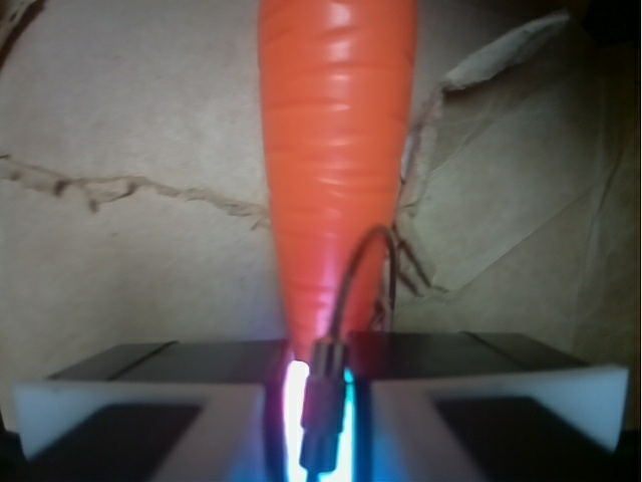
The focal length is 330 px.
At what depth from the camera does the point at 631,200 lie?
75 mm

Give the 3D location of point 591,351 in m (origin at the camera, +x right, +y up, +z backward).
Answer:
(0.075, -0.028, -0.080)

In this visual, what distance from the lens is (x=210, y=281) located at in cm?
7.5

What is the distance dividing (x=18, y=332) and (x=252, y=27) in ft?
0.28

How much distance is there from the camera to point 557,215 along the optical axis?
8.0 cm

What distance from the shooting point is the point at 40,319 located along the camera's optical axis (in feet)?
0.22

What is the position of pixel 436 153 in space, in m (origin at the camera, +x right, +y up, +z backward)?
(0.032, 0.022, -0.078)

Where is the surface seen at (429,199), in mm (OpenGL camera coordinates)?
(30, 11, -79)

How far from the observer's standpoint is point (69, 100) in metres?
0.07

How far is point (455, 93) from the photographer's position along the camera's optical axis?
0.235 feet

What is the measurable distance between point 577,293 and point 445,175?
4.7 centimetres

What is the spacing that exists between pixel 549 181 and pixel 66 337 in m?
0.12

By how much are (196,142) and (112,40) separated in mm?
30

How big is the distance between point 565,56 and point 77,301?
130mm

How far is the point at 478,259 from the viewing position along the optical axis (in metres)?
0.08

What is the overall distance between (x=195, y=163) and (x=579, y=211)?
9.5 cm

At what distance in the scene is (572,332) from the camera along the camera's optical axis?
0.08m

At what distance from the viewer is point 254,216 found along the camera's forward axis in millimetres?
76
